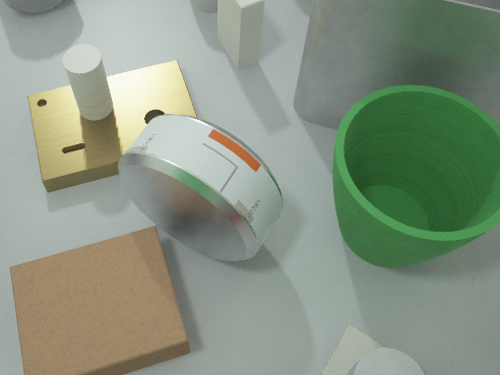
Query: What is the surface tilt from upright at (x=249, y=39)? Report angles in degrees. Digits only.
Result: 0
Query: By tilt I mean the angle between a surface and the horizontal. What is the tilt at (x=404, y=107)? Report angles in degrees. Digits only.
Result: 83
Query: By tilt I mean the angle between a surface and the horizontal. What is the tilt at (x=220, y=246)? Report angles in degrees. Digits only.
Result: 90
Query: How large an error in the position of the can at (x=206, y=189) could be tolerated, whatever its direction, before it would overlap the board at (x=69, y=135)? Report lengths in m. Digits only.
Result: 0.012
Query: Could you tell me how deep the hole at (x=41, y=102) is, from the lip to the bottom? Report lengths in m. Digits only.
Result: 0.003
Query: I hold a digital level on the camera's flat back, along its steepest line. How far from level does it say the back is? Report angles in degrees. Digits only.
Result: 28
